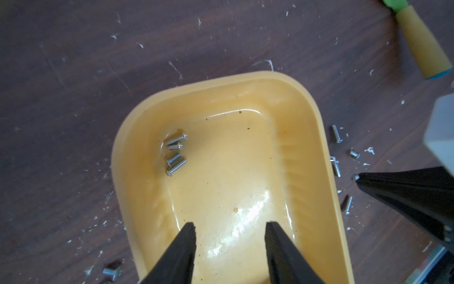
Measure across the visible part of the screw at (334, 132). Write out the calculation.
Actual size ≈ 2.4 cm
Edge pixels: (331, 126), (339, 142)
Apparent size = √((339 - 331)² + (142 - 126)²) = 18 px
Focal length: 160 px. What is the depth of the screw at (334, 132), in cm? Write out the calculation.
Depth = focal length · actual size / apparent size = 160 · 2.4 / 18 = 21.3 cm
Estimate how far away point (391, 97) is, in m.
0.24
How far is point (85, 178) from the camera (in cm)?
15.8
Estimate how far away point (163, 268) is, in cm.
6.2
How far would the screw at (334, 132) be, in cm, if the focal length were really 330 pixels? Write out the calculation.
Depth = focal length · actual size / apparent size = 330 · 2.4 / 18 = 44.0 cm
